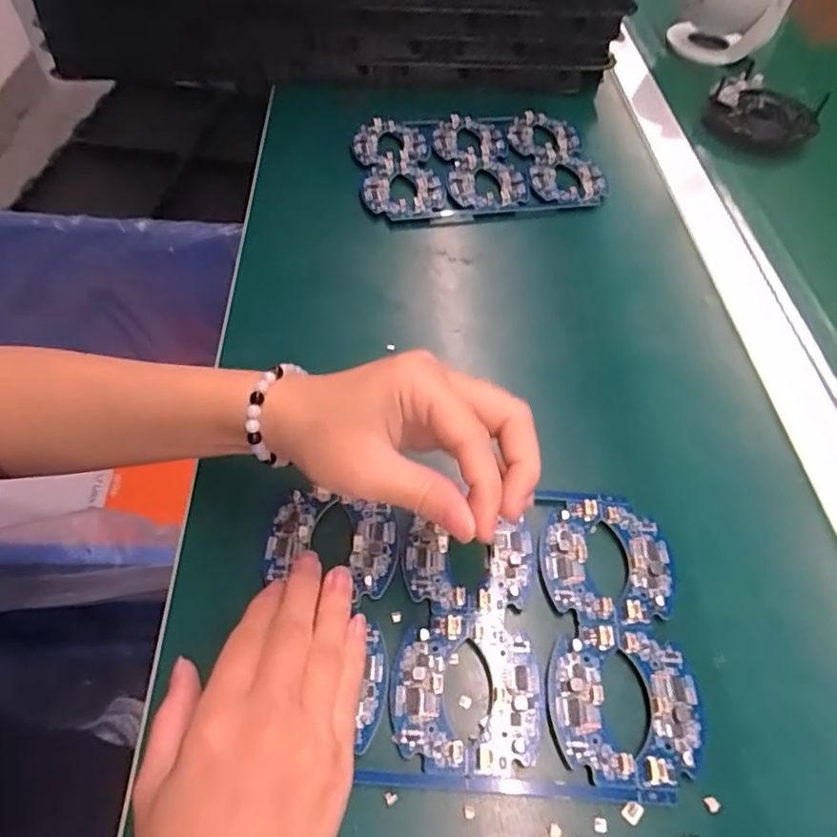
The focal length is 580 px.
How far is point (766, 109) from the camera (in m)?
0.542
